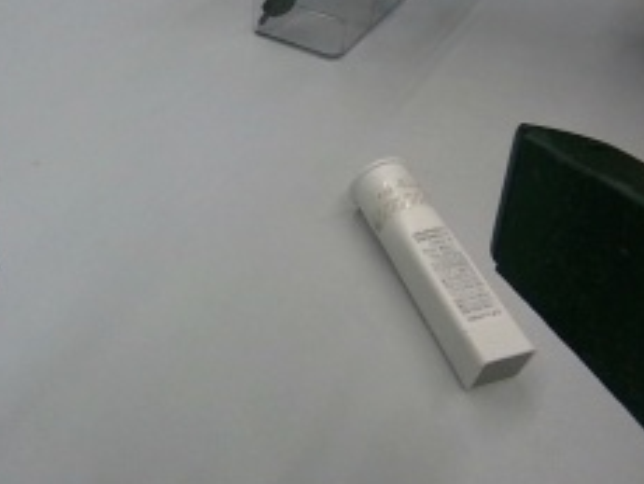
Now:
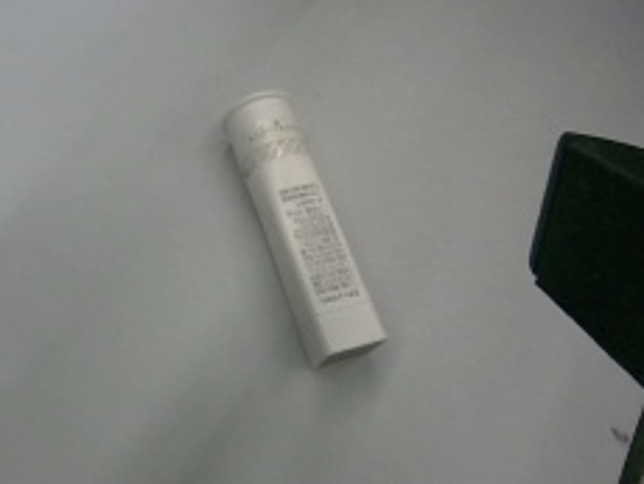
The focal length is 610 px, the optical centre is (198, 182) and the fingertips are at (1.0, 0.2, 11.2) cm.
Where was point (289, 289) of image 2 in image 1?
[432, 320]
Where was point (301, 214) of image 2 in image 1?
[435, 251]
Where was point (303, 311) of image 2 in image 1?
[450, 334]
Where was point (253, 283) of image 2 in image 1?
[397, 319]
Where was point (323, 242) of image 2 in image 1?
[460, 271]
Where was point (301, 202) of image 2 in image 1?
[433, 242]
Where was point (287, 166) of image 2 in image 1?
[415, 215]
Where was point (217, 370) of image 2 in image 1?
[374, 393]
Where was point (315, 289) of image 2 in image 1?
[460, 310]
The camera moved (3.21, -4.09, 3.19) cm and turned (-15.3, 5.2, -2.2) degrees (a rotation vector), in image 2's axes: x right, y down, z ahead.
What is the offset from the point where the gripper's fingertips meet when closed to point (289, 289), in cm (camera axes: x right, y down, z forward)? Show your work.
In image 1: (432, 320)
Lens distortion: small
Without the rotation = (432, 320) rotated by (15.3, -5.2, 2.2) degrees = (363, 161)
Parallax in y = 161 - 289 = -128 px
Pixels from centre = 161 - 182 = -21 px
Depth = (focal length * move down - pixels from centre * move ahead) / parallax = (610 * (-4.09) - (-21) * 3.19) / (-128) = (-2494.9 - (-66.99)) / (-128) = -2427.91 / (-128) = 19.0 cm
Right of the camera = (x - centre x) * depth / focal length = (289 - 198) * 19.0 / 610 = 2.8 cm
Down from the camera = (y - centre y) * depth / focal length = (289 - 182) * 19.0 / 610 = 3.3 cm
From the fingertips = (right, down, depth) - fingertips = (2.8, 3.3, 19.0) - (1.0, 0.2, 11.2) = (1.8, 3.1, 7.8) cm
Between the fingers? no
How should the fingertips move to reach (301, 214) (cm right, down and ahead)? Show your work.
In image 1: (435, 251)
Lens distortion: small
Without the rotation = (435, 251) rotated by (15.3, -5.2, 2.2) degrees = (374, 95)
Parallax in y = 95 - 214 = -119 px
Pixels from centre = 95 - 182 = -87 px
Depth = (focal length * move down - pixels from centre * move ahead) / parallax = (610 * (-4.09) - (-87) * 3.19) / (-119) = (-2494.9 - (-277.53)) / (-119) = -2217.37 / (-119) = 18.6 cm
Right of the camera = (x - centre x) * depth / focal length = (301 - 198) * 18.6 / 610 = 3.1 cm
Down from the camera = (y - centre y) * depth / focal length = (214 - 182) * 18.6 / 610 = 1.0 cm
From the fingertips = (right, down, depth) - fingertips = (3.1, 1.0, 18.6) - (1.0, 0.2, 11.2) = (2.1, 0.8, 7.4) cm
Between the fingers? no
